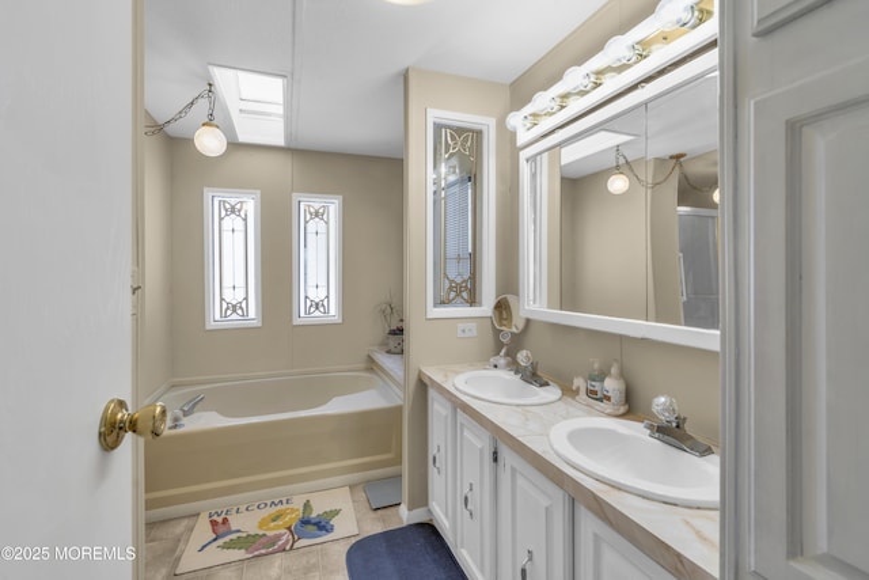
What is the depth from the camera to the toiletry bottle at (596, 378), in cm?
159.5
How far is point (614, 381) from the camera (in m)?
1.50
